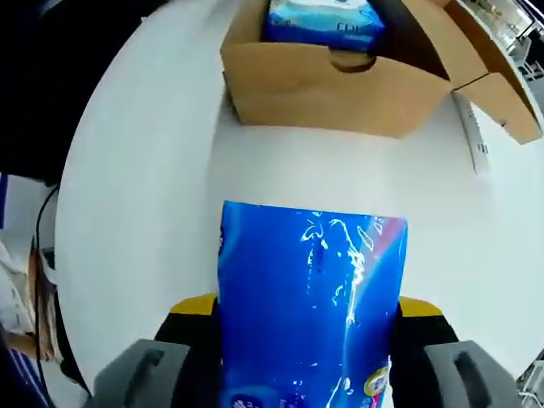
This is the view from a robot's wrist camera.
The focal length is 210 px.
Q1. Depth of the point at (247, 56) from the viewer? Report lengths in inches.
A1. 4.0 in

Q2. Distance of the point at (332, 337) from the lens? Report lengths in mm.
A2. 70 mm

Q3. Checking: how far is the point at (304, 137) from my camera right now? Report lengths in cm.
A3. 17.9 cm

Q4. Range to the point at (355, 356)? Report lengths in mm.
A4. 67 mm

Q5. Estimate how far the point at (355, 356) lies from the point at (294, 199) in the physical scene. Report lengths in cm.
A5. 12.4 cm

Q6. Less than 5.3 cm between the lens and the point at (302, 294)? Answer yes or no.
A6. no

